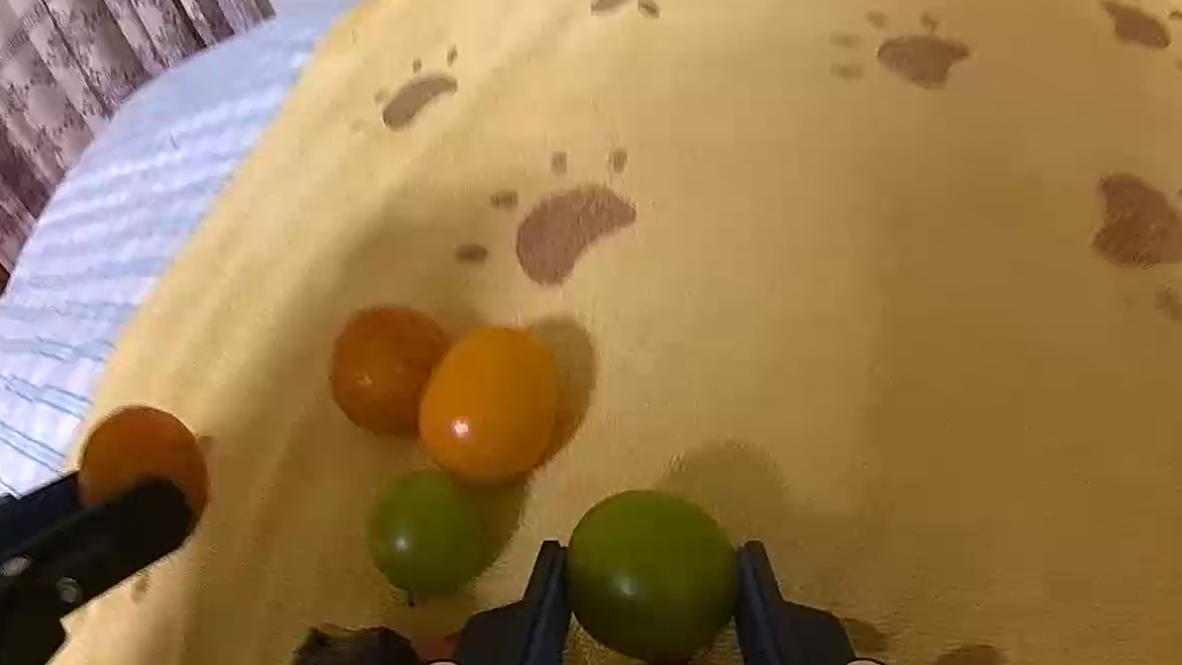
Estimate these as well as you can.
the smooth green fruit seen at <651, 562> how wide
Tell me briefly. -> Something like 31 millimetres.
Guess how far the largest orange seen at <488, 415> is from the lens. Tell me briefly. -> Estimated at 142 millimetres.
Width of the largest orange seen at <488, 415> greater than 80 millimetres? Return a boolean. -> false
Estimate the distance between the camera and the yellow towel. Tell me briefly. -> 143 millimetres from the camera.
